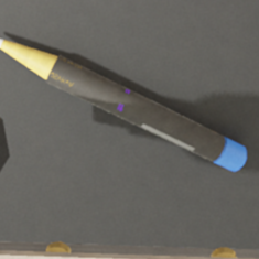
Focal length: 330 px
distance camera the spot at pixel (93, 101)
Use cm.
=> About 15.0 cm
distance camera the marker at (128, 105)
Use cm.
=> About 15.0 cm
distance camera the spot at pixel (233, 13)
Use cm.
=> About 13.6 cm
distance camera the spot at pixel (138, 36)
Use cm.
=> About 14.5 cm
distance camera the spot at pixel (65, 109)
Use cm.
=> About 16.9 cm
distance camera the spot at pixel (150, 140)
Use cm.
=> About 17.5 cm
